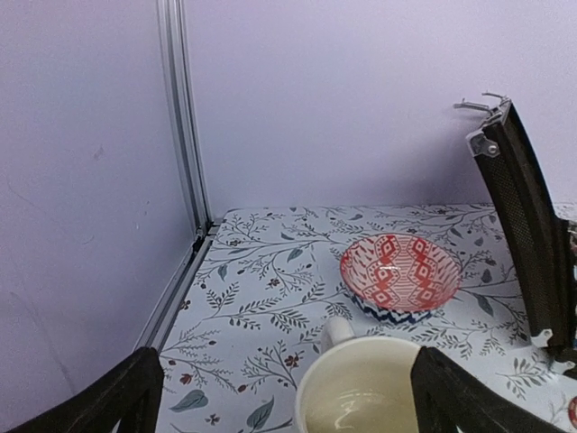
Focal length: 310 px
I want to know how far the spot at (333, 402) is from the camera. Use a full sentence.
The spot at (333, 402) has a depth from the camera of 177 mm.
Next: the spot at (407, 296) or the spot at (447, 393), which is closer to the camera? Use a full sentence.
Of the spot at (407, 296) and the spot at (447, 393), the lower depth value goes to the spot at (447, 393).
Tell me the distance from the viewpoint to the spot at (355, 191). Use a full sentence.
In camera coordinates, the spot at (355, 191) has a depth of 503 mm.
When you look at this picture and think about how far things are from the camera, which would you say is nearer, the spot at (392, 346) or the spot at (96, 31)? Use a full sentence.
Comparing the spot at (392, 346) with the spot at (96, 31), the nearer to the camera is the spot at (392, 346).
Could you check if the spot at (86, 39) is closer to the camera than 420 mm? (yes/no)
Yes
